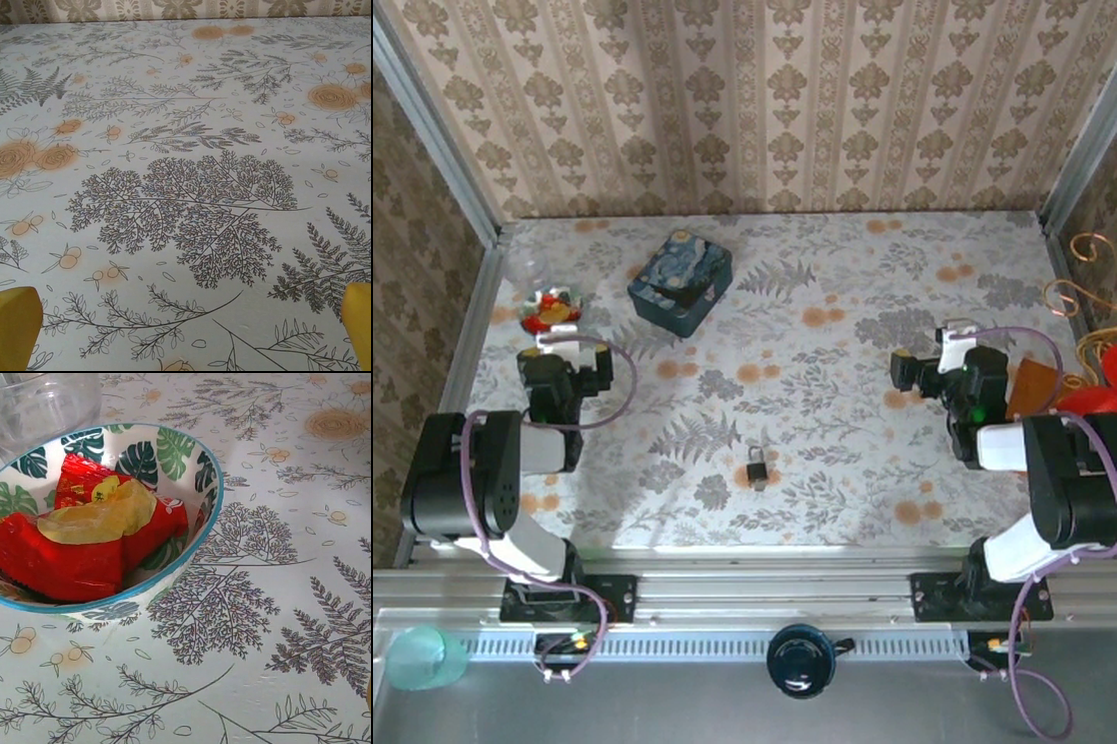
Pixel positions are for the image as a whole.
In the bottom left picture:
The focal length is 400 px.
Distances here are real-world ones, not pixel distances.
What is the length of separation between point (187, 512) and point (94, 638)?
3.07 inches

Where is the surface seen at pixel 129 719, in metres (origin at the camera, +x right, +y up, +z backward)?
(-0.024, -0.067, -0.167)

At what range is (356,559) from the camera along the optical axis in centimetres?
20.6

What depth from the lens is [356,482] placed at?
0.24 metres

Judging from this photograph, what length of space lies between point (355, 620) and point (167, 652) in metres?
0.09

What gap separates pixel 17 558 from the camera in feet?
0.58

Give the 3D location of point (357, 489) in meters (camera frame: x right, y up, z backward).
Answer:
(0.101, 0.041, -0.238)

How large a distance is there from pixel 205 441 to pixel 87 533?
0.15 m

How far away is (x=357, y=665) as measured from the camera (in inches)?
6.74

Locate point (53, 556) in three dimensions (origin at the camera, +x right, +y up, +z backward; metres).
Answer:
(-0.056, 0.001, -0.164)

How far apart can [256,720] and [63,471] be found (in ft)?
0.52

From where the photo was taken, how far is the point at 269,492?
24.6 cm

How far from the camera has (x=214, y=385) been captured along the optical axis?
34.3 cm

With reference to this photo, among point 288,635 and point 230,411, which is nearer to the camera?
point 288,635

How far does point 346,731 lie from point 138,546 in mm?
110

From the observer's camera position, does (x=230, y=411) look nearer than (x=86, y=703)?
No

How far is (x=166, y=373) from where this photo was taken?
372 millimetres

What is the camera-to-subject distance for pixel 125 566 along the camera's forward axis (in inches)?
6.75

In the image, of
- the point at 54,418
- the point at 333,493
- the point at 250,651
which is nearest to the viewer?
the point at 250,651

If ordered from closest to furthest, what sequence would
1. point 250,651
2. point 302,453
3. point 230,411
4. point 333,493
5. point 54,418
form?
point 250,651 < point 54,418 < point 333,493 < point 302,453 < point 230,411

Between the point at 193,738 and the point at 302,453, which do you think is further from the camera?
the point at 302,453

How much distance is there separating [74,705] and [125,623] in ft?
0.14

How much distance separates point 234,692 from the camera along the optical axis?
0.557 feet
